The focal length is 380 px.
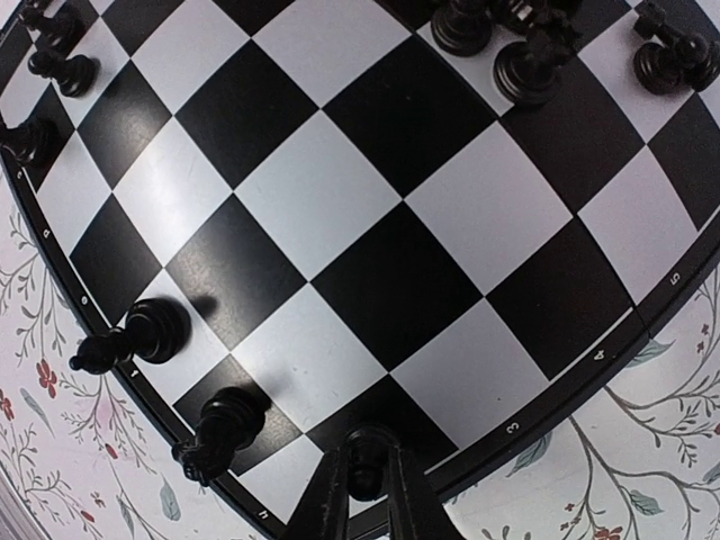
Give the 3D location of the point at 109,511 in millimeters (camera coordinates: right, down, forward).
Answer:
(-131, 127, 142)

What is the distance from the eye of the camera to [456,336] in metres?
0.10

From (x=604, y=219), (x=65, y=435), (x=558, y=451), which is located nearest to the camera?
(x=604, y=219)

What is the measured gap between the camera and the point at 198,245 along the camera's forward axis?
0.10 m

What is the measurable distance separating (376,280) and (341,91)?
4.9 cm

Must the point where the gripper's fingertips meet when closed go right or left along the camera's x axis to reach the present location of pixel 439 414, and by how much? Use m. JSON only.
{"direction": "right", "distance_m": 0.020}

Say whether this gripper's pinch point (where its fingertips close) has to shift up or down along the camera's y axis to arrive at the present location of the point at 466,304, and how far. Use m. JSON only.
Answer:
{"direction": "up", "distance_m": 0.043}

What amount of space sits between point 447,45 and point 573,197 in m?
0.05

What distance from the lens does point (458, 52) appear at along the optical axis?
0.09m

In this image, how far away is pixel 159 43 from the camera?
0.312 ft

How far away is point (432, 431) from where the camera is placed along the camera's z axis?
9.9 centimetres

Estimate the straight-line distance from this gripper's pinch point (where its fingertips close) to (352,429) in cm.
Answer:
1.0

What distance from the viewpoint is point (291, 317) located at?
0.10 metres

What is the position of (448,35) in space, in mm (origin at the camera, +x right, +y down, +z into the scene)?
(21, -57, 81)

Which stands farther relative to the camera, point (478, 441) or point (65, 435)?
point (65, 435)

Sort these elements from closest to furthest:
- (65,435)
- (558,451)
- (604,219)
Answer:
(604,219)
(558,451)
(65,435)

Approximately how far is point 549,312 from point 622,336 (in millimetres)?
26

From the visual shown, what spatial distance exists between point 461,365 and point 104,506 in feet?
0.64

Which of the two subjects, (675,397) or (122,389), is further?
(122,389)

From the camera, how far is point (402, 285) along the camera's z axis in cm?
9.5

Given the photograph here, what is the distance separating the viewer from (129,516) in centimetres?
14.0

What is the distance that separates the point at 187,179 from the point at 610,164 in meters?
0.12

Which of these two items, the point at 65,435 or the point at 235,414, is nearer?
the point at 235,414

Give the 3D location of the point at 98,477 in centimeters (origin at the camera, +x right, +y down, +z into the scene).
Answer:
(-13.0, 10.4, 13.9)

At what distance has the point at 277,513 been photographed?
10.8cm

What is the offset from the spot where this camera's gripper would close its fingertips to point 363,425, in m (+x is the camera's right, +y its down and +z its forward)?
(-0.001, -0.009, 0.005)

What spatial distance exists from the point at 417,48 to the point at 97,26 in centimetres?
11.6
